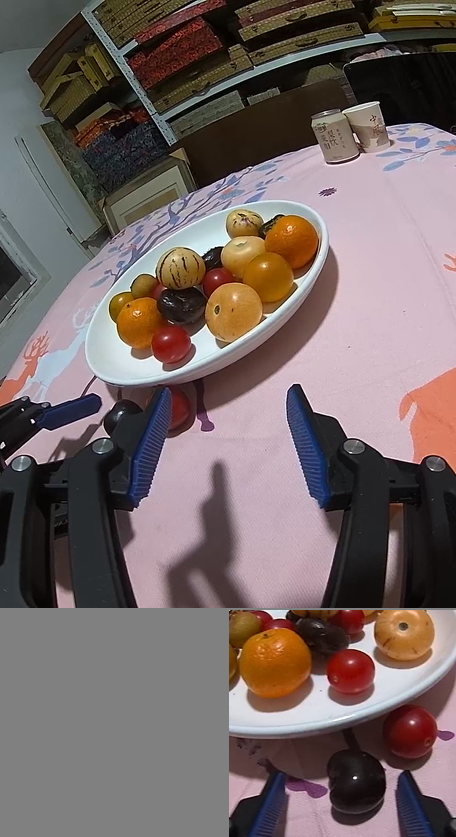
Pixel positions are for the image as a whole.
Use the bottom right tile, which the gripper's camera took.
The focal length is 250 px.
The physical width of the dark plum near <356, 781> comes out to 2.6 cm.
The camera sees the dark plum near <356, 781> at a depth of 11.0 cm.
